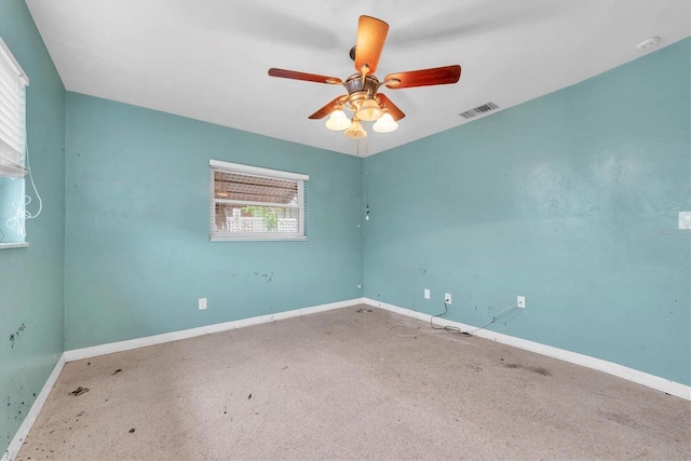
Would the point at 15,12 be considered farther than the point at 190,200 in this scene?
No

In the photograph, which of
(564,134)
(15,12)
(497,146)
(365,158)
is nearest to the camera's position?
(15,12)

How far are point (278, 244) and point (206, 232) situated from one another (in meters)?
0.87

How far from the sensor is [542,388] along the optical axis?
1960mm

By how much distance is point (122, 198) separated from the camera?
8.75 feet

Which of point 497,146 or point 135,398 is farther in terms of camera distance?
point 497,146

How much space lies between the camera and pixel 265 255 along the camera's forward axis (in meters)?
3.52

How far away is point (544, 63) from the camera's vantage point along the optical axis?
211cm

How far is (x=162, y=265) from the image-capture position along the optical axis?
283 centimetres

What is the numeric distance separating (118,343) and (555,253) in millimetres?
4082

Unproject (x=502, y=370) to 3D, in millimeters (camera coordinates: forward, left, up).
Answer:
(2217, -1247, -1114)

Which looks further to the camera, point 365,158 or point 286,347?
point 365,158

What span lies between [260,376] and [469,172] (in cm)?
289

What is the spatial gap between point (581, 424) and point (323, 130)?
3.34 m

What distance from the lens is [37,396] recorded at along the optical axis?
66.8 inches

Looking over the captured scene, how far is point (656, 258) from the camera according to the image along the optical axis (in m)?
2.00

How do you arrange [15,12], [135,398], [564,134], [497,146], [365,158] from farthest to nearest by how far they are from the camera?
[365,158] → [497,146] → [564,134] → [135,398] → [15,12]

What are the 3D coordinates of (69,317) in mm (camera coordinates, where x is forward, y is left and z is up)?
(2422, 2392, -758)

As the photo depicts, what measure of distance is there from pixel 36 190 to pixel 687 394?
14.5ft

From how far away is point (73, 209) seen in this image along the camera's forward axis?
2.46 meters

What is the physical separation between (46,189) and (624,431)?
3921mm

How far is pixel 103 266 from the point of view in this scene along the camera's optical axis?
256 cm

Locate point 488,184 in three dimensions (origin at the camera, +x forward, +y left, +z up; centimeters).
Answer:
(298, -153, 50)
